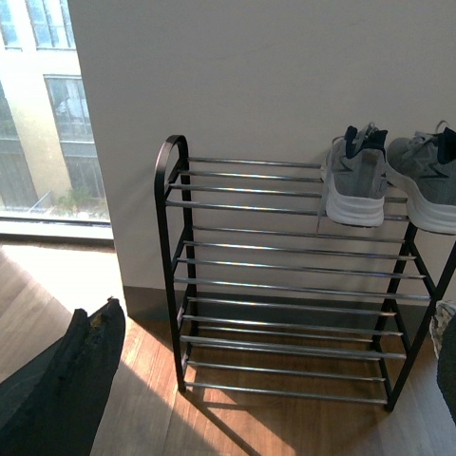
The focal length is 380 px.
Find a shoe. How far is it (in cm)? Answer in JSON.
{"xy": [432, 166], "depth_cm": 50.0}
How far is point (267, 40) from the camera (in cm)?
61.7
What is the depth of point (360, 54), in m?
0.61
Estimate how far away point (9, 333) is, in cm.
97.0
